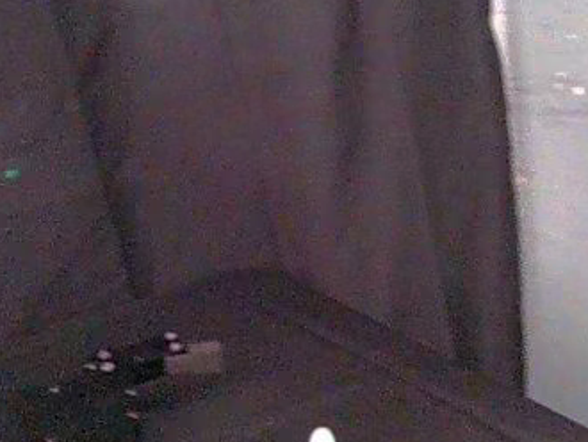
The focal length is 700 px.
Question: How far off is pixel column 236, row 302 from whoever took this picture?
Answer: 76 cm

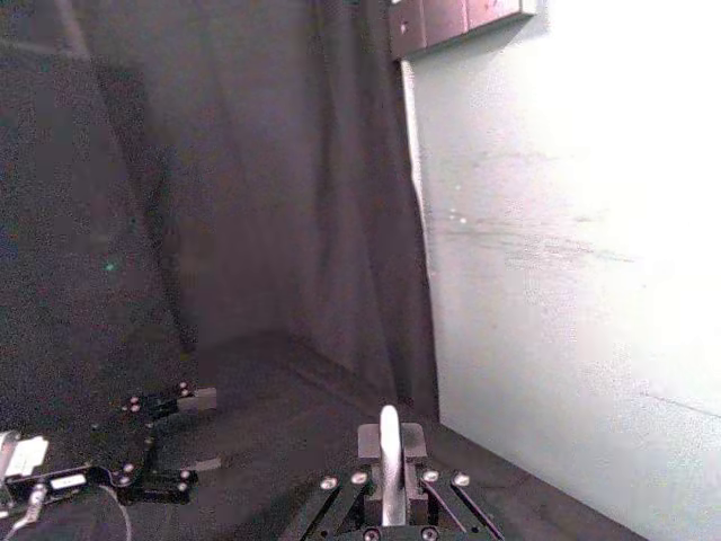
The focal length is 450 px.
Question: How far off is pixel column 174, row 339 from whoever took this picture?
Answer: 78 cm

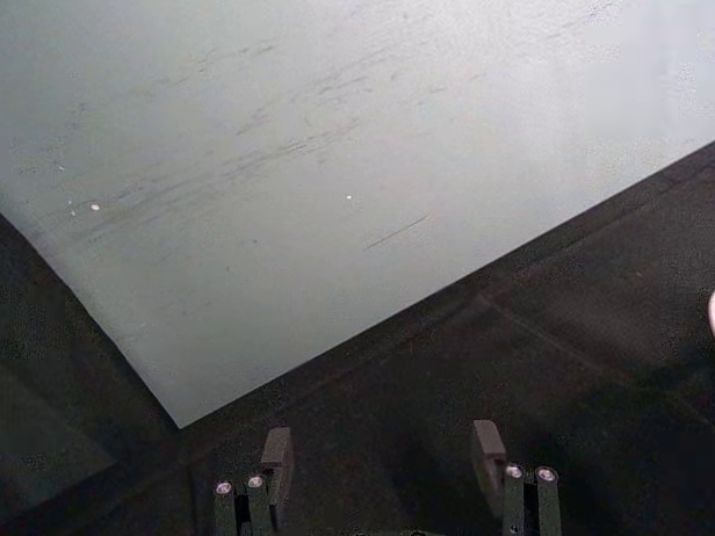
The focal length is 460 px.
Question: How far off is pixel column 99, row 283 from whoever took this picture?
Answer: 63 cm

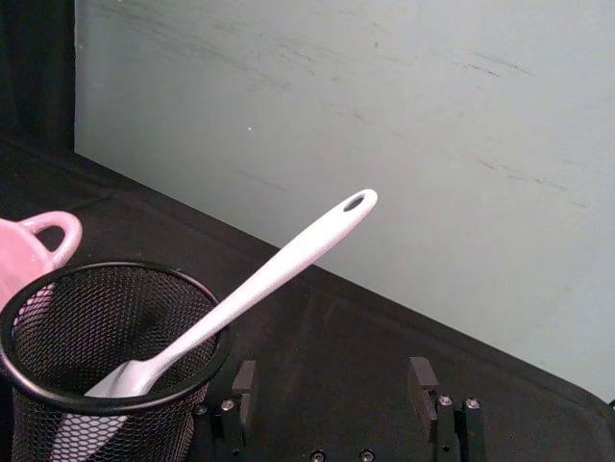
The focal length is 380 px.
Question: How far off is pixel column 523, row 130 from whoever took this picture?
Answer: 57 cm

